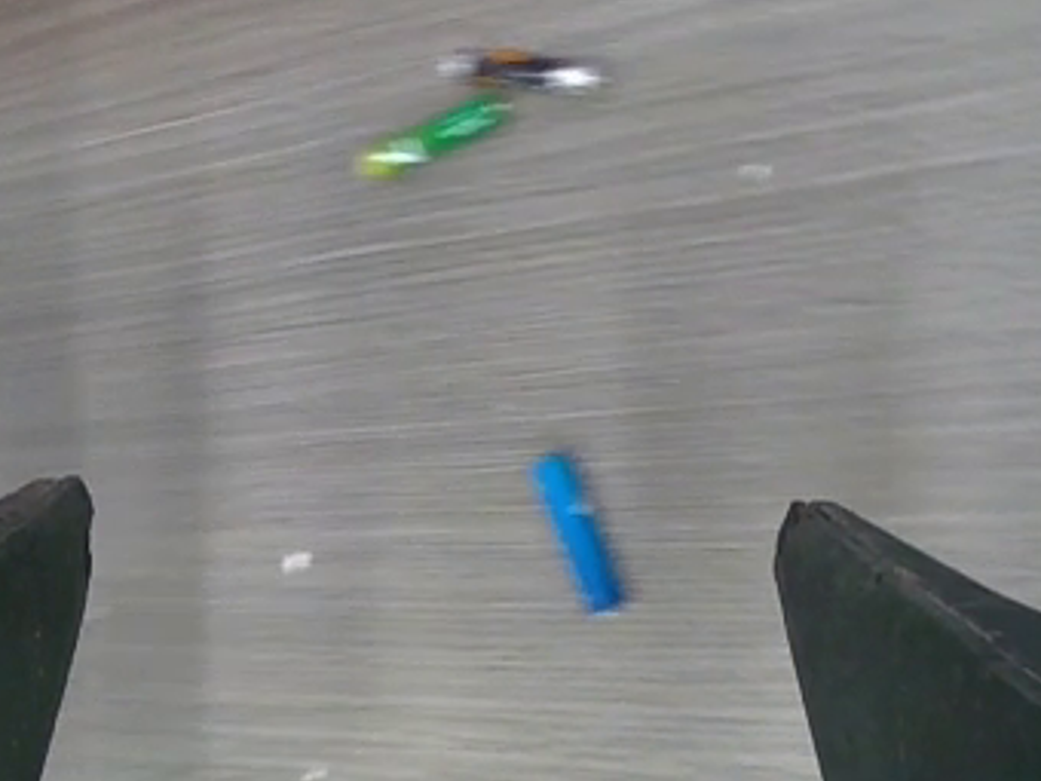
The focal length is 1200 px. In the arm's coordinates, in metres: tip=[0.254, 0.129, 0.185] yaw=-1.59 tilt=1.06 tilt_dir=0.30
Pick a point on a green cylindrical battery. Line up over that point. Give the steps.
Green cylindrical battery: pixel (485, 111)
Where the gripper would land: (767, 506)
Gap right in the image ≈ -0.072 m
Gap up in the image ≈ 0.108 m
Image right, in the arm's axes = (cos(yaw), sin(yaw)) = (cos(-1.59), sin(-1.59)) = (-0.019, -1.000)
Image up, in the arm's axes = (-sin(yaw), cos(yaw)) = (1.000, -0.019)
Move = gap right × image right + gap up × image up = -0.072 × (-0.019, -1.000) + 0.108 × (1.000, -0.019) = (0.109, 0.070) m
Target = tip + move = (0.254, 0.129) + (0.109, 0.070) = (0.363, 0.199) m
Distance to move = √(0.109² + 0.070²) = 0.130 m
Lined up before moving (within 0.02 m)? 0.130 ≥ 0.02, so no
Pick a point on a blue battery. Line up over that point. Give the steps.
Blue battery: pixel (558, 479)
Where the gripper would land: (767, 506)
Gap right in the image ≈ -0.051 m
Gap up in the image ≈ 0.007 m
Image right, in the arm's axes = (cos(yaw), sin(yaw)) = (cos(-1.59), sin(-1.59)) = (-0.019, -1.000)
Image up, in the arm's axes = (-sin(yaw), cos(yaw)) = (1.000, -0.019)
Move = gap right × image right + gap up × image up = -0.051 × (-0.019, -1.000) + 0.007 × (1.000, -0.019) = (0.008, 0.051) m
Target = tip + move = (0.254, 0.129) + (0.008, 0.051) = (0.262, 0.180) m
Distance to move = √(0.008² + 0.051²) = 0.052 m
Lined up before moving (within 0.02 m)? 0.052 ≥ 0.02, so no
